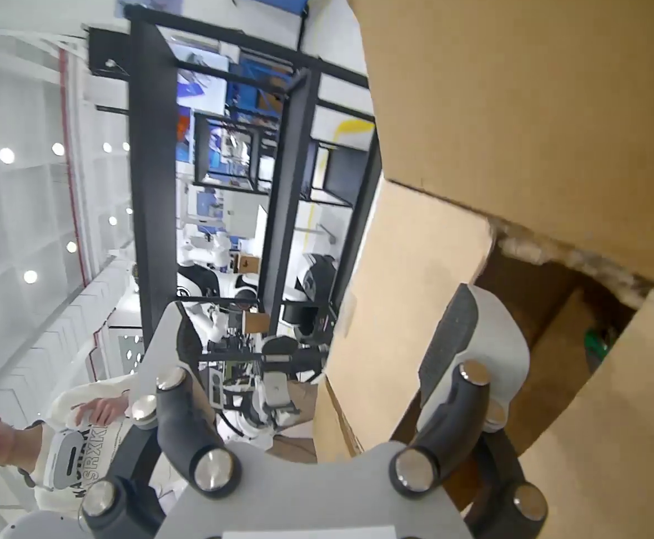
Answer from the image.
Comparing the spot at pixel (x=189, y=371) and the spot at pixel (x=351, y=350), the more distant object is the spot at pixel (x=351, y=350).
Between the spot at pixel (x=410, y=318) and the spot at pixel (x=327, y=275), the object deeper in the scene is the spot at pixel (x=327, y=275).
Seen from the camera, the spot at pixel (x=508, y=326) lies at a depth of 0.083 m.
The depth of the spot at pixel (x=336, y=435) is 0.273 m.
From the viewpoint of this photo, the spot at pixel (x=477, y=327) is 0.081 m away.
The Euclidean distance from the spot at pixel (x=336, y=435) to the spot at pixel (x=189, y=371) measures 0.242 m.
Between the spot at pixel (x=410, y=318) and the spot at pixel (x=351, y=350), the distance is 0.096 m.
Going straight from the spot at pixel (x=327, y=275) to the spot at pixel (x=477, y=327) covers 1.578 m.
